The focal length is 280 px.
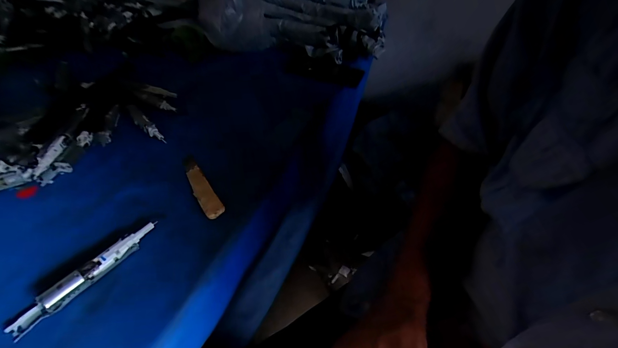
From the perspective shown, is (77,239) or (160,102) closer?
(77,239)

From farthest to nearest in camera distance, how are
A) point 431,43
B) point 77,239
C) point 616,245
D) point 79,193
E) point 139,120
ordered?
point 431,43 → point 139,120 → point 79,193 → point 77,239 → point 616,245

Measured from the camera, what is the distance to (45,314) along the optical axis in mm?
249

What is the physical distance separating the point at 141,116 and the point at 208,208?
0.722 ft

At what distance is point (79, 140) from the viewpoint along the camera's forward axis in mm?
381

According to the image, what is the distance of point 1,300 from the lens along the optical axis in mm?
261

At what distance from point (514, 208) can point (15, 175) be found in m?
0.539

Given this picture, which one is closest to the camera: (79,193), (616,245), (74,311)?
(616,245)

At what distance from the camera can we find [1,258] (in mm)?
287

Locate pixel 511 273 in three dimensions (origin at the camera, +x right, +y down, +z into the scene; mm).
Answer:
(174, 86, 241)

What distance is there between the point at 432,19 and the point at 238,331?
37.81 inches

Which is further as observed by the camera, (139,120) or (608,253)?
(139,120)

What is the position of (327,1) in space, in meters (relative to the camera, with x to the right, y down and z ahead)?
(0.040, -0.375, 0.607)

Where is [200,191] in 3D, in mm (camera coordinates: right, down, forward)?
(-136, 22, 351)

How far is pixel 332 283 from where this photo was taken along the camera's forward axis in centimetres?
91.2

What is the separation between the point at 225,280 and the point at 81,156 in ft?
0.876

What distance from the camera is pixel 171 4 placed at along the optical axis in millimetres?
717

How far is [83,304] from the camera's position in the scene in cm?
25.8

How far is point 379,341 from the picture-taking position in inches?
9.72

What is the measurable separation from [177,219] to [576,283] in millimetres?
360

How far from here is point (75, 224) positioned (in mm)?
319

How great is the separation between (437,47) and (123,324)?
1022 millimetres

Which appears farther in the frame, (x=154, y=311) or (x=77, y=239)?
(x=77, y=239)
